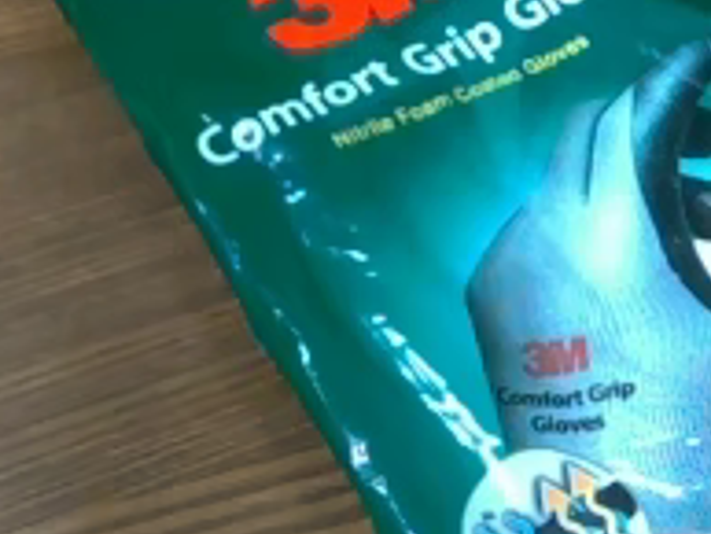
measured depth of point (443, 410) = 218 millimetres
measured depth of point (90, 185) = 265 millimetres
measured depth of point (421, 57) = 261 millimetres
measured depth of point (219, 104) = 256 millimetres
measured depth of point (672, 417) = 214 millimetres
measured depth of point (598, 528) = 205 millimetres
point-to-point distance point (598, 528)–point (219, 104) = 117 millimetres
